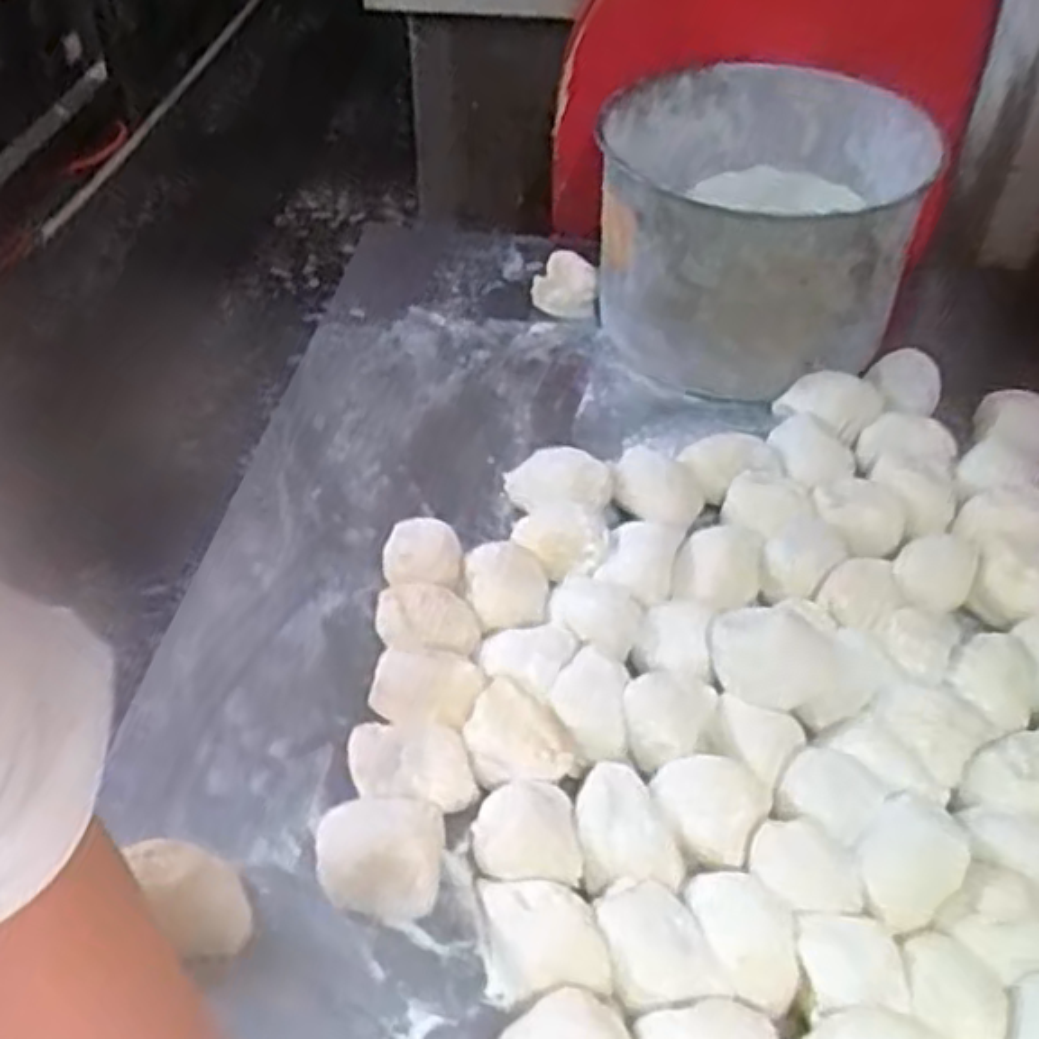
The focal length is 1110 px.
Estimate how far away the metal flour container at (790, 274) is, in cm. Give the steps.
Endpoints: (602, 170), (942, 170)
Actual size ≈ 21.8 cm
Apparent size = 942 - 602 = 340 px
Depth = focal length × actual size / apparent size = 1110 × 21.8 / 340 = 71.2 cm
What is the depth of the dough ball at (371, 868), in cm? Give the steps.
Endpoints: (314, 853), (443, 853)
Actual size ≈ 5.6 cm
Apparent size = 443 - 314 = 129 px
Depth = focal length × actual size / apparent size = 1110 × 5.6 / 129 = 48.2 cm
